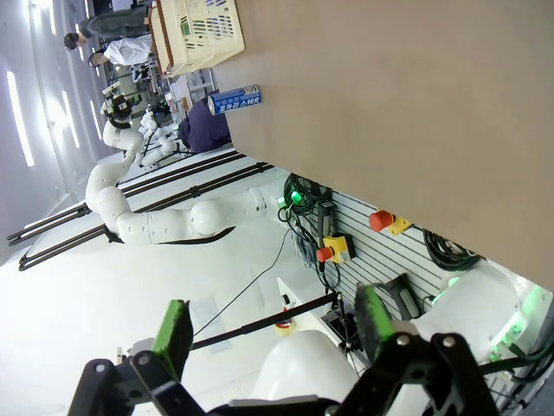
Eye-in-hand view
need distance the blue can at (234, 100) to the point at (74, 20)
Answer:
6.76m
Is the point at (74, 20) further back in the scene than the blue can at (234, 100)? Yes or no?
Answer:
Yes
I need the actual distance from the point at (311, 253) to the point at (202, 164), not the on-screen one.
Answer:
0.88m
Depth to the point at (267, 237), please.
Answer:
1.91m
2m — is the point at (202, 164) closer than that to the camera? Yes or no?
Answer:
Yes
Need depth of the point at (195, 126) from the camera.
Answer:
2.15m
